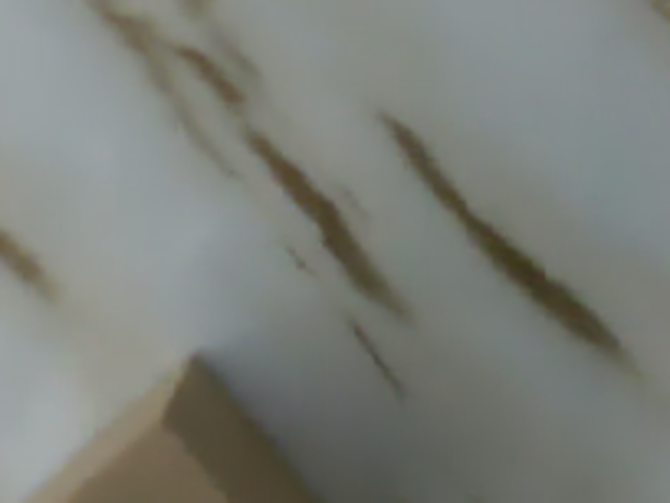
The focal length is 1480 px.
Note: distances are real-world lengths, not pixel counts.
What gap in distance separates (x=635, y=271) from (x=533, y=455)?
45mm

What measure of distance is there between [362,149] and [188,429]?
7.7 cm

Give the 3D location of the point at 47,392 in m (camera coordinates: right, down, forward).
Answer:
(-0.064, 0.032, 0.331)

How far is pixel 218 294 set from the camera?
0.327 metres

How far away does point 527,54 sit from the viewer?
0.319m

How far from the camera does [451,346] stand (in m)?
0.328

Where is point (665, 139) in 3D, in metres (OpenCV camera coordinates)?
(0.069, -0.024, 0.321)

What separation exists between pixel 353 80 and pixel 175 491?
0.100 meters

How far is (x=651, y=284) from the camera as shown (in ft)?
1.068

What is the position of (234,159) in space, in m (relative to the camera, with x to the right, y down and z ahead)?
(-0.022, -0.020, 0.323)

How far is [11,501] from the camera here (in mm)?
334

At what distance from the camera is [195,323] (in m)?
0.328

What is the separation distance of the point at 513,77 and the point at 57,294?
111 millimetres

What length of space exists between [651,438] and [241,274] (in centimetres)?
9.4

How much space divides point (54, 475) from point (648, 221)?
0.141 m

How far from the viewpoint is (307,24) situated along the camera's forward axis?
1.046ft

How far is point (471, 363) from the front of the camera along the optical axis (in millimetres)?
328

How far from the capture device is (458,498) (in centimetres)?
33.2
